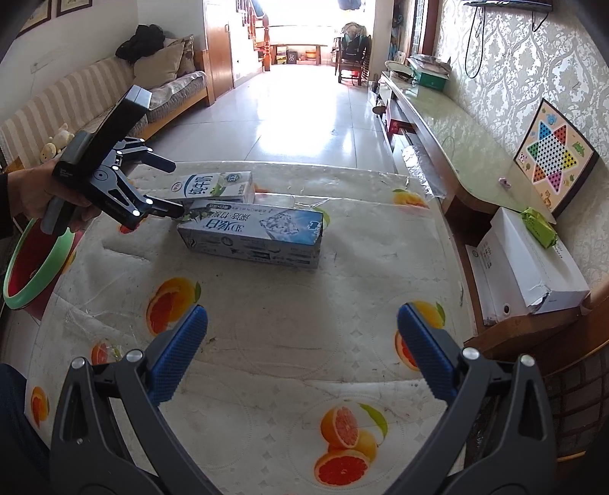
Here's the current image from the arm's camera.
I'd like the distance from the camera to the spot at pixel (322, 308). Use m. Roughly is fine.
0.21
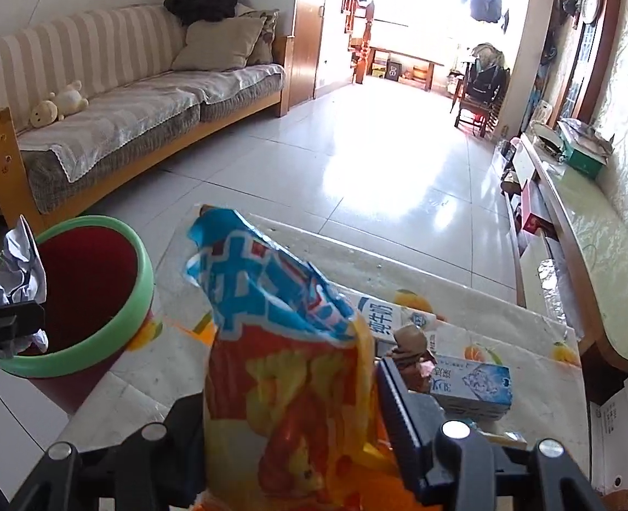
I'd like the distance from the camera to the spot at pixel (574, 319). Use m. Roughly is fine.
0.64
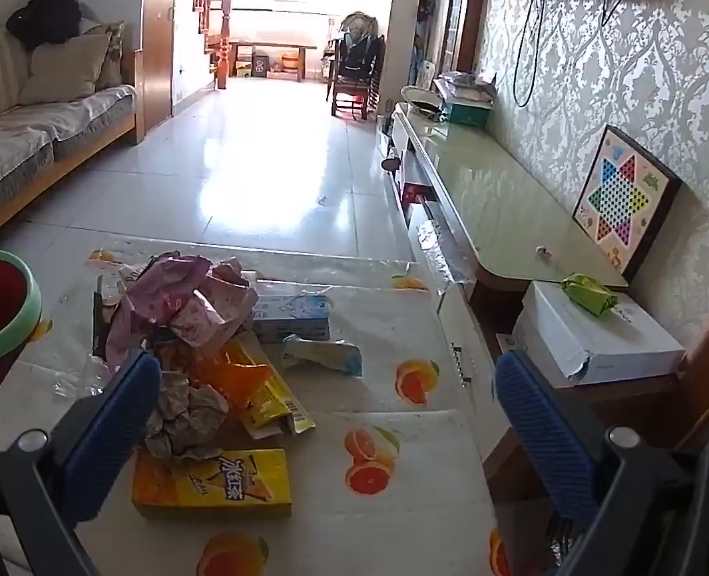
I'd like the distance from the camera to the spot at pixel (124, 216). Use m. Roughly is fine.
1.47
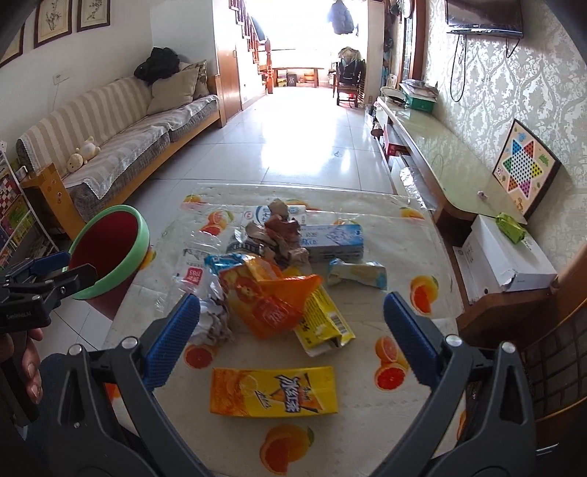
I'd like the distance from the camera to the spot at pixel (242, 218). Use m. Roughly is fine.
0.43
